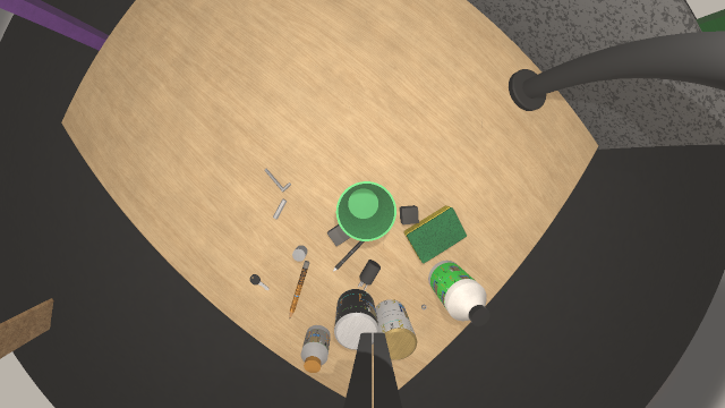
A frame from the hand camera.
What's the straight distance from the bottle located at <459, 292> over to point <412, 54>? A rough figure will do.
I'd say 17 inches.
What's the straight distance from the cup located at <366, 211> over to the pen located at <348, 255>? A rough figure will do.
I'd say 4 inches.
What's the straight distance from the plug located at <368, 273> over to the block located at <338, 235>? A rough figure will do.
I'd say 3 inches.
